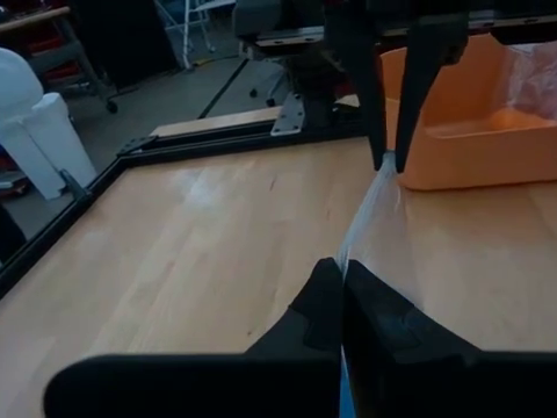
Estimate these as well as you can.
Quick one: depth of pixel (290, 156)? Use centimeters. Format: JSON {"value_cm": 57.6}
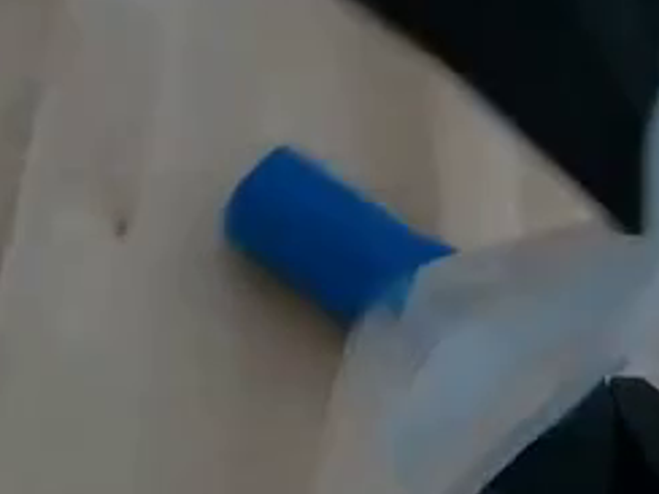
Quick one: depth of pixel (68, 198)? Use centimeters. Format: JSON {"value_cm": 37.3}
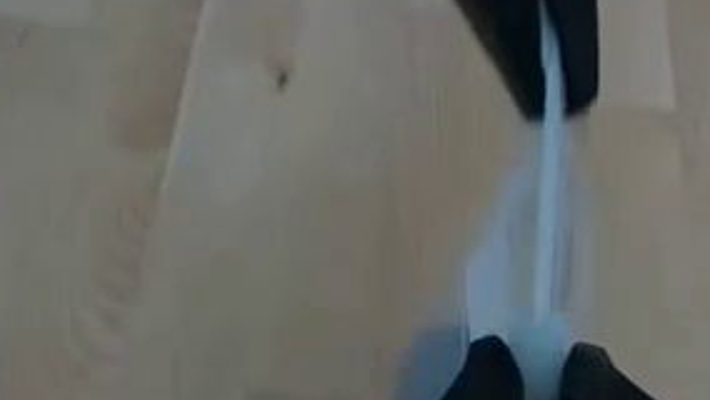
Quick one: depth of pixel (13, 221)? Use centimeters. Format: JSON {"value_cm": 31.1}
